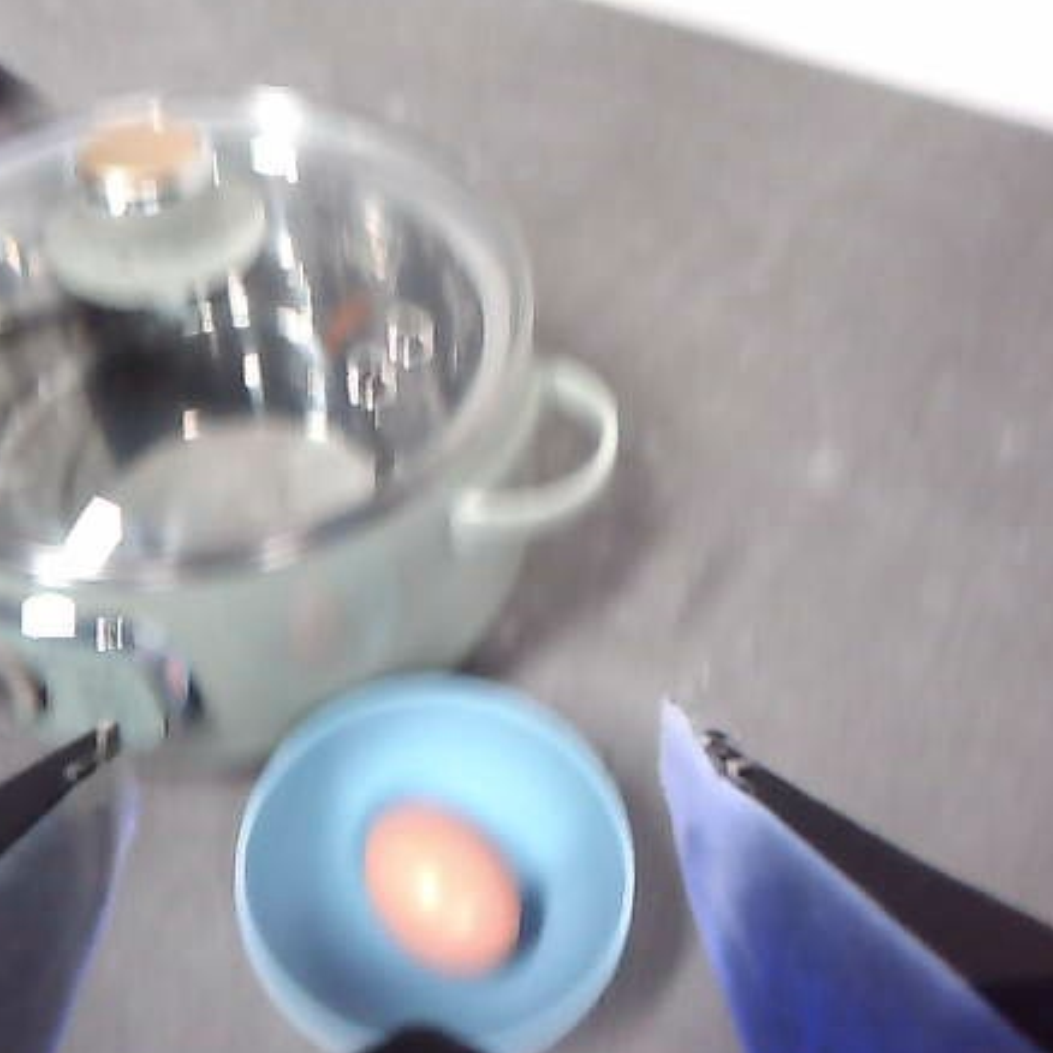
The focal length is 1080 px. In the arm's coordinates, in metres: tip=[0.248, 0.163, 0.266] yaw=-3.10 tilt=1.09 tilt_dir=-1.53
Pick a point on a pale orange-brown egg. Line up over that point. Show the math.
Pale orange-brown egg: at (438, 883)
Going straight down, the gripper lands at: (394, 1036)
Gap right in the picture ≈ 0.014 m
Gap up in the picture ≈ 0.077 m
Picture right, in the arm's axes = (cos(yaw), sin(yaw)) = (cos(-3.10), sin(-3.10)) = (-0.999, -0.042)
Picture up, in the arm's axes = (-sin(yaw), cos(yaw)) = (0.042, -0.999)
Move = gap right × picture right + gap up × picture up = 0.014 × (-0.999, -0.042) + 0.077 × (0.042, -0.999) = (-0.011, -0.078) m
Goal = tip + move = (0.248, 0.163) + (-0.011, -0.078) = (0.237, 0.085) m
Distance to move = √((-0.011)² + (-0.078)²) = 0.079 m
Lined up to begin with (within 0.02 m)? 0.079 ≥ 0.02, so no
